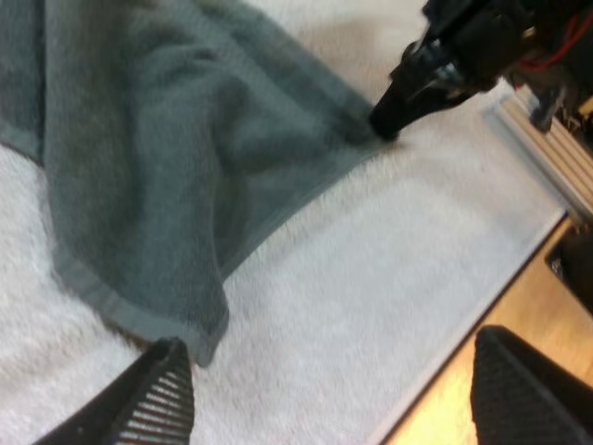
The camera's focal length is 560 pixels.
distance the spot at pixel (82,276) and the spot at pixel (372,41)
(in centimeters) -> 35.1 cm
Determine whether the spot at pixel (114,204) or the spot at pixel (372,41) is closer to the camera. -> the spot at pixel (114,204)
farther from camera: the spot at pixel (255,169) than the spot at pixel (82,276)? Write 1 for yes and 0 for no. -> 1
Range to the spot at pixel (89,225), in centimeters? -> 29.4 cm
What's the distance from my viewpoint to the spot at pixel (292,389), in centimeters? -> 30.5 cm
